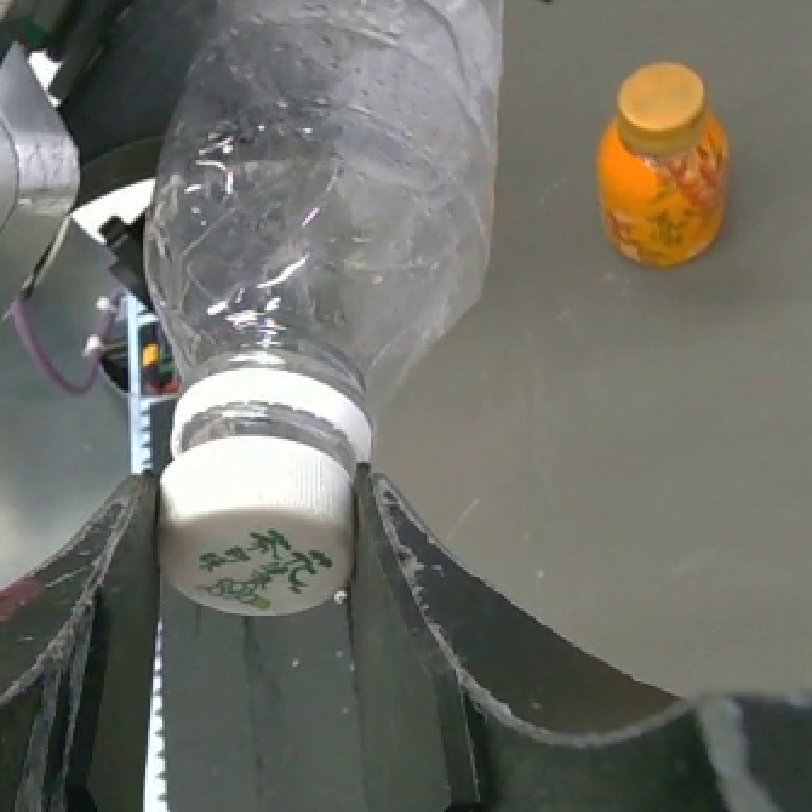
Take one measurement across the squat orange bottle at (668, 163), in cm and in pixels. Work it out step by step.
Physical size ≈ 6.3 cm
Endpoints: (597, 163), (728, 163)
Size in the image = 728 - 597 = 131 px
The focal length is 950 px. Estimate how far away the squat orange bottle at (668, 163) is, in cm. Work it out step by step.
Depth = focal length * physical size / size in the image = 950 * 6.3 / 131 = 45.7 cm
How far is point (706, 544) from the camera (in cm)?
47.1
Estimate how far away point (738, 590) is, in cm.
45.8
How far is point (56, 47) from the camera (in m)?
0.16
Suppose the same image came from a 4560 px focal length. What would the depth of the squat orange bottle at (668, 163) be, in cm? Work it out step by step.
Depth = focal length * physical size / size in the image = 4560 * 6.3 / 131 = 219.3 cm
